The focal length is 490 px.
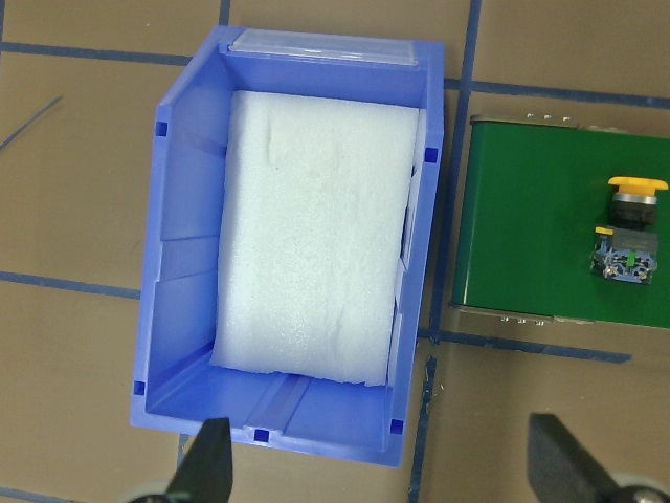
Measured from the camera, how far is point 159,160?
346 mm

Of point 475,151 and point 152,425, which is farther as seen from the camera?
point 475,151

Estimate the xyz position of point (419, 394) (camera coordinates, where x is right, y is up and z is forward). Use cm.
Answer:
(8.0, -13.8, 47.6)

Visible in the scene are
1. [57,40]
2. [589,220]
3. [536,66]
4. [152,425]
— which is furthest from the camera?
[57,40]

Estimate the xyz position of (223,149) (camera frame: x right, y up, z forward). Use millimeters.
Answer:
(-106, 96, 448)

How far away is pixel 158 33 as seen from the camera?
0.48 metres

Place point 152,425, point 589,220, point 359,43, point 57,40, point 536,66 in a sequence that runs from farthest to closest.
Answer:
point 57,40
point 536,66
point 359,43
point 589,220
point 152,425

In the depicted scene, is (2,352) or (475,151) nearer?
(475,151)

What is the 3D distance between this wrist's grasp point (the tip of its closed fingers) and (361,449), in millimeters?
201

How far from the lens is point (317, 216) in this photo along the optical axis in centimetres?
44.3

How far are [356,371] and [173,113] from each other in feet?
0.88

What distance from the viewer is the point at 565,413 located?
1.520 ft

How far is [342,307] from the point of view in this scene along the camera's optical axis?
0.45 meters

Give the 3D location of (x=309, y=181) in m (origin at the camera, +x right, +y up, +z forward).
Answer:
(-0.026, 0.065, 0.443)

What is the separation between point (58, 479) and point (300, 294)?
13.56 inches

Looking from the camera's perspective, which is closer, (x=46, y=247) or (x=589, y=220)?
(x=589, y=220)

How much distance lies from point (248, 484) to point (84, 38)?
0.48 metres

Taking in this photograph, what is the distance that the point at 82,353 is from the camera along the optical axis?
0.51m

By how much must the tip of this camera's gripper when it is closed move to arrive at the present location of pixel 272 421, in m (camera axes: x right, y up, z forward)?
(-0.061, -0.068, 0.203)

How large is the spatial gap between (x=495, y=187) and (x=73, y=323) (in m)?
0.44

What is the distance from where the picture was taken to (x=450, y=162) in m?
0.46

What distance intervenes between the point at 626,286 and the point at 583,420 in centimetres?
15.5

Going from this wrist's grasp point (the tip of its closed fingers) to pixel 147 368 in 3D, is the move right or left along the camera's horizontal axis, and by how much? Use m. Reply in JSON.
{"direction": "left", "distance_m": 0.153}

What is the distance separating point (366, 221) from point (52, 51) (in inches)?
14.48

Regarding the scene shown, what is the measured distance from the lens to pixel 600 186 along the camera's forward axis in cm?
38.2

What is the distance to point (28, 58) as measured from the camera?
0.50 metres

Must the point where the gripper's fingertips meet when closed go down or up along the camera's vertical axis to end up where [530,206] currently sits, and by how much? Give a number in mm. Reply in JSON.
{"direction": "up", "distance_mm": 95}
